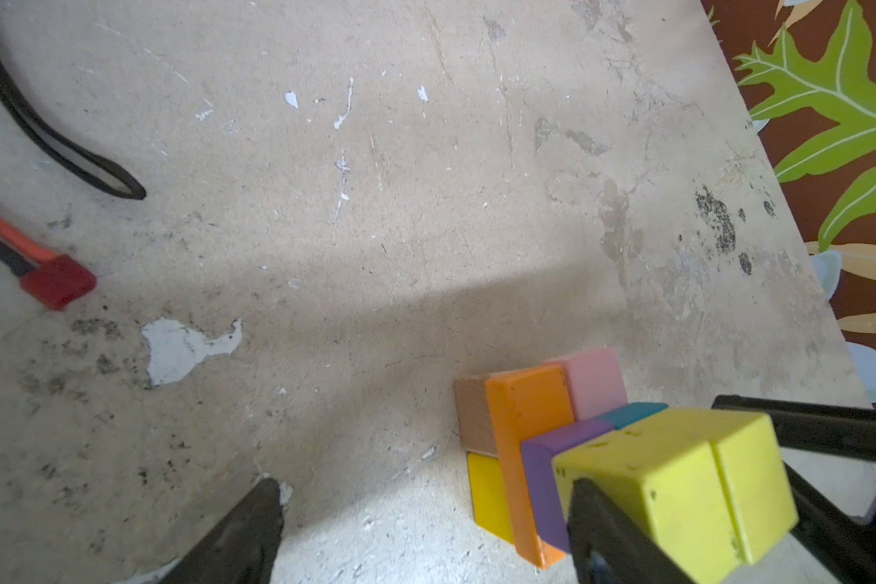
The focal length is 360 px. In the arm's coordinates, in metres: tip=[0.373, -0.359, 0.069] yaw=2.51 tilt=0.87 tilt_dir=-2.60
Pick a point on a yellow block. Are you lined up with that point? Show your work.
Yellow block: pixel (483, 467)
Going straight down, the gripper lands at: (363, 479)
Offset right in the picture ≈ 0.047 m
Offset up in the picture ≈ 0.002 m
Picture right, in the arm's axes = (cos(yaw), sin(yaw)) = (cos(2.51), sin(2.51)) = (-0.807, 0.590)
Picture up, in the arm's axes = (-sin(yaw), cos(yaw)) = (-0.590, -0.807)
Move = offset right · picture right + offset up · picture up = 0.047 · (-0.807, 0.590) + 0.002 · (-0.590, -0.807) = (-0.039, 0.026) m
New position = tip + move = (0.373, -0.359) + (-0.039, 0.026) = (0.334, -0.333) m
Length of the move = √((-0.039)² + 0.026²) = 0.047 m
Lined up (within 0.02 m)? 0.047 ≥ 0.02, so no
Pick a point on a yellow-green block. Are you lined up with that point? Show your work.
Yellow-green block: pixel (654, 471)
Going straight down, the gripper lands at: (363, 479)
Offset right in the picture ≈ 0.044 m
Offset up in the picture ≈ 0.008 m
Picture right, in the arm's axes = (cos(yaw), sin(yaw)) = (cos(2.51), sin(2.51)) = (-0.807, 0.590)
Picture up, in the arm's axes = (-sin(yaw), cos(yaw)) = (-0.590, -0.807)
Move = offset right · picture right + offset up · picture up = 0.044 · (-0.807, 0.590) + 0.008 · (-0.590, -0.807) = (-0.040, 0.020) m
New position = tip + move = (0.373, -0.359) + (-0.040, 0.020) = (0.333, -0.339) m
Length of the move = √((-0.040)² + 0.020²) = 0.045 m
Lined up (within 0.02 m)? 0.045 ≥ 0.02, so no
